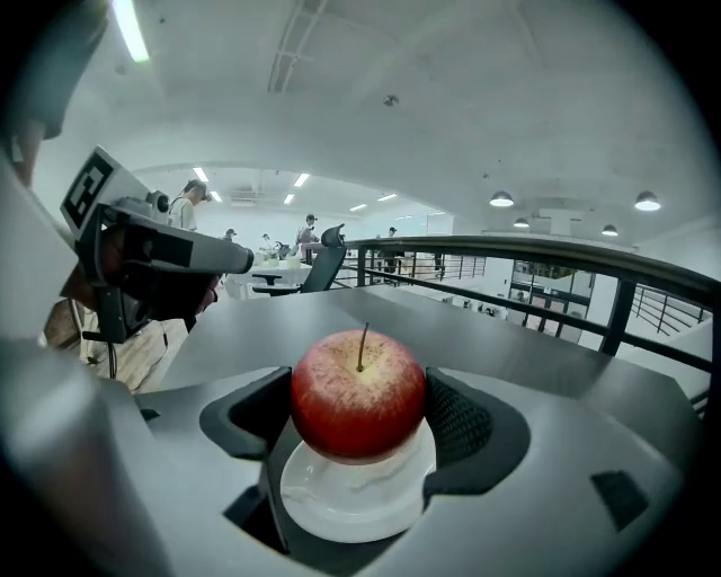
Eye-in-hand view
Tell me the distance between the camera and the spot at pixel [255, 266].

Around 1.85 metres

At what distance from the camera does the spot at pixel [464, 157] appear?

Around 3.00 metres

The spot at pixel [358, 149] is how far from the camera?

Around 2.52 metres

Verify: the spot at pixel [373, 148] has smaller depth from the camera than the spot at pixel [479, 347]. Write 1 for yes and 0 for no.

0

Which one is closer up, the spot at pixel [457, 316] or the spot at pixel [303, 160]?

The spot at pixel [457, 316]

